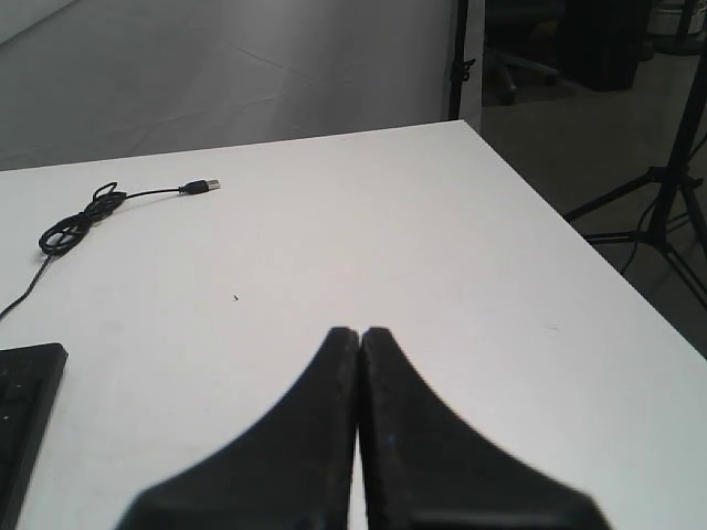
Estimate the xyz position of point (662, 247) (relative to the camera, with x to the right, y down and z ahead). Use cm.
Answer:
(70.8, 1.3, 125.7)

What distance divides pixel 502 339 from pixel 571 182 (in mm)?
1833

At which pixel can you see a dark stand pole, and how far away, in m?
(458, 57), 1.056 m

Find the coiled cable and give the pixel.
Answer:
(72,226)

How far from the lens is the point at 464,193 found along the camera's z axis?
523 mm

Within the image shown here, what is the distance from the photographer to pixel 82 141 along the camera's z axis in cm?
99.5

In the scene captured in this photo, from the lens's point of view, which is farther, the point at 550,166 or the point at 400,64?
the point at 550,166

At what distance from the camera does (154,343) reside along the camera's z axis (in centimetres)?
37.0

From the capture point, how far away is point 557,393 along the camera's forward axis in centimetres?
32.2

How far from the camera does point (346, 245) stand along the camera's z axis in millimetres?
458

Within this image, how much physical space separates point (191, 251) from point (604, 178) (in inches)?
75.91

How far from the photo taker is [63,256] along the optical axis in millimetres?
459

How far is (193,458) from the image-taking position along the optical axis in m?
0.30

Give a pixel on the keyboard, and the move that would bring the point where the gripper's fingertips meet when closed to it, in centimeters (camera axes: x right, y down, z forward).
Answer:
(24, 420), offset (-17.9, 6.3, 17.8)

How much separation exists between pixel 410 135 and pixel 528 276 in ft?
0.95

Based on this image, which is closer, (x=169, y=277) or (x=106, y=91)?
(x=169, y=277)

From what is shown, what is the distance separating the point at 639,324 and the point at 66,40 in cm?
93.8

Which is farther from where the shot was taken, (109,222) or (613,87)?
(613,87)

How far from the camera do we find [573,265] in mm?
422

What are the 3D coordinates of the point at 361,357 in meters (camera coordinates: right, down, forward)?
(0.002, 0.021, 0.100)
